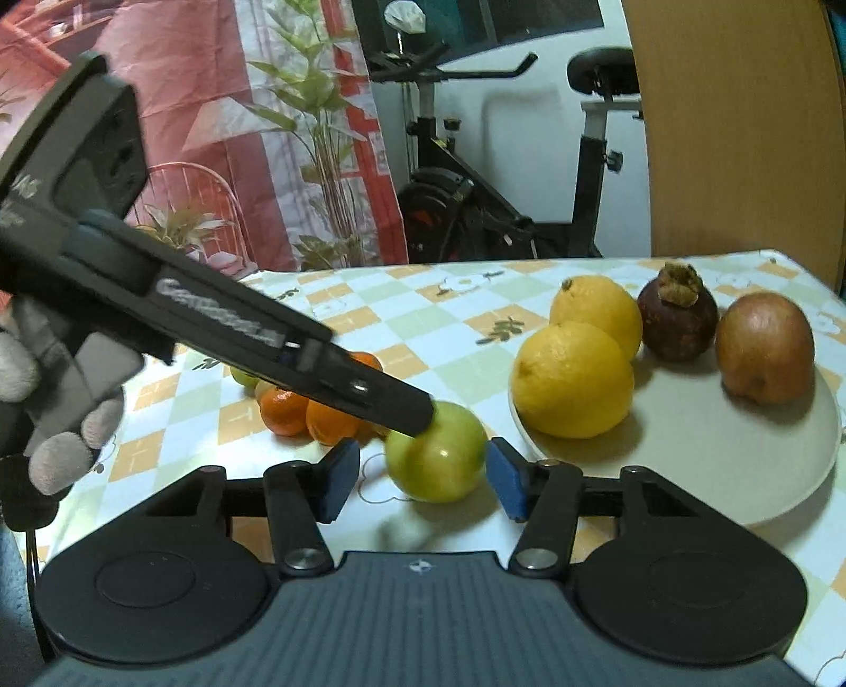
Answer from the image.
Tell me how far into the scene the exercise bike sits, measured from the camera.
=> About 1130 mm
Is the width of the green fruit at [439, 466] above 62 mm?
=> Nope
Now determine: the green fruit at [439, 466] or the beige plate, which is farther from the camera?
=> The beige plate
